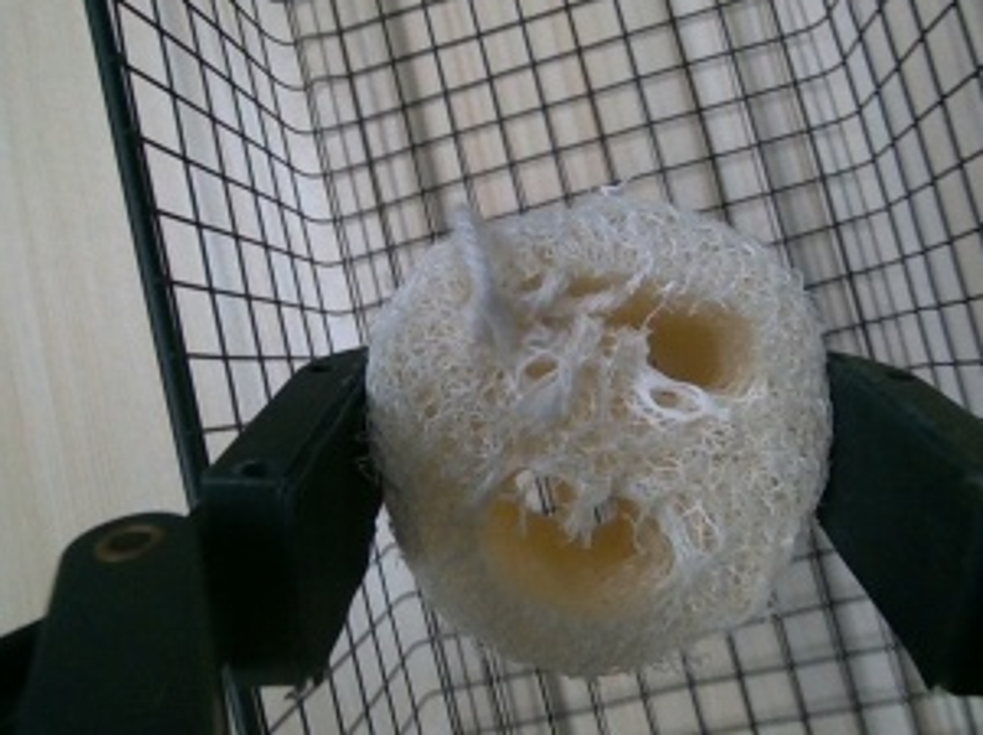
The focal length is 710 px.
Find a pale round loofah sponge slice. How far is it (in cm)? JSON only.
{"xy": [599, 383], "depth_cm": 7.2}
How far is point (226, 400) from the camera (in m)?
0.202
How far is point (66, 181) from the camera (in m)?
0.211
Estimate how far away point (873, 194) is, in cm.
17.9
